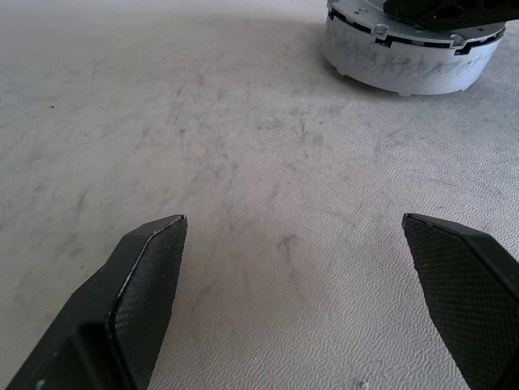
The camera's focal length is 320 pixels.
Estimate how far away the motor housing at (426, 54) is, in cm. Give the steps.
Real size ≈ 8.3 cm
Edges: (326, 35), (485, 65)
Apparent size = √((485 - 326)² + (65 - 35)²) = 162 px
Depth = focal length · real size / apparent size = 320 · 8.3 / 162 = 16.4 cm
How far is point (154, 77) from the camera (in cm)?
17.6
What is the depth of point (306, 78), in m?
0.18
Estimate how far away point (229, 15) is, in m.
0.23
